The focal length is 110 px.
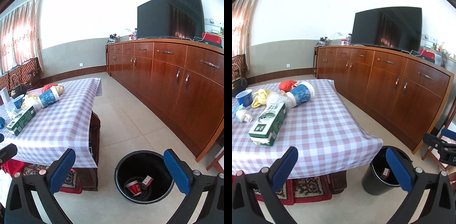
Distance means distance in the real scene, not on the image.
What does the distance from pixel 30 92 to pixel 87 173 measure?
714mm

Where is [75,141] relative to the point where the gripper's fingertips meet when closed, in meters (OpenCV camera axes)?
(-0.095, 0.023, 0.103)

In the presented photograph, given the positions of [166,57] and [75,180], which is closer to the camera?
[75,180]

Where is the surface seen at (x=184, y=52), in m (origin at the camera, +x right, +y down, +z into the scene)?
(0.483, -0.421, 0.510)

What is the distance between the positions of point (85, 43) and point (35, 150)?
9.102 feet

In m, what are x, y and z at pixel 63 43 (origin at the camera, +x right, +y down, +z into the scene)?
(-1.258, -1.736, 2.066)

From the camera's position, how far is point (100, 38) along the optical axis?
7.403 feet

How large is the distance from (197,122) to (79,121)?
0.72 m

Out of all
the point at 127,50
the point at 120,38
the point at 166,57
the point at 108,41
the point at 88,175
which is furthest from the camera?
the point at 108,41

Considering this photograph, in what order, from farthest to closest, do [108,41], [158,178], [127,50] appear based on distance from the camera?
[108,41] > [127,50] > [158,178]

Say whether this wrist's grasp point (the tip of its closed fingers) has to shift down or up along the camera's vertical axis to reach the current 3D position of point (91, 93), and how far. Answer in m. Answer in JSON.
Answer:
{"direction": "up", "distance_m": 0.132}

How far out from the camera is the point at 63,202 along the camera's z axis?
0.40 m

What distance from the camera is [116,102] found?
1.30 m

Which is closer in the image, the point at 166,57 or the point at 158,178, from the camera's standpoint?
the point at 158,178

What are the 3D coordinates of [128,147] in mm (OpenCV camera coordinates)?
(118, 261, 741)

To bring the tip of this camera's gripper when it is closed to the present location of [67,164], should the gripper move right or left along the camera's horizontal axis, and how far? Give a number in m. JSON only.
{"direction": "left", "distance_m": 0.052}

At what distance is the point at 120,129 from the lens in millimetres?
909

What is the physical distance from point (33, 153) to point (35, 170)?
1.342 ft

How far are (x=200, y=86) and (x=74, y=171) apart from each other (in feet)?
2.98

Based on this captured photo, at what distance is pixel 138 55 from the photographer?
3.534 feet

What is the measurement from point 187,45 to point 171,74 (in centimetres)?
28.7

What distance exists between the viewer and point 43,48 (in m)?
1.95

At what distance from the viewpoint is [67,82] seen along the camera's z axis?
646 millimetres

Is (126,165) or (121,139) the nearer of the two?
(126,165)

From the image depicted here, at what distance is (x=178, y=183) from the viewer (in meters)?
0.06

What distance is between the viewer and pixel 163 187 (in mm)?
345

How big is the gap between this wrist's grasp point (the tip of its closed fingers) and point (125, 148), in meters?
0.66
